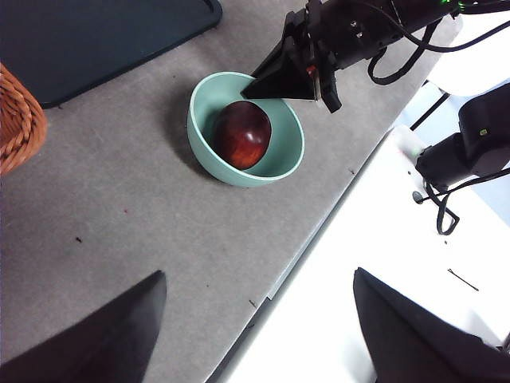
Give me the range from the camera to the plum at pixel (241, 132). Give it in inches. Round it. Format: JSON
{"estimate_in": 13}
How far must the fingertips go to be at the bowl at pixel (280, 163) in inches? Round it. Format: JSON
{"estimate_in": 10}
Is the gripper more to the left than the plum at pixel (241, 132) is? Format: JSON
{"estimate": false}
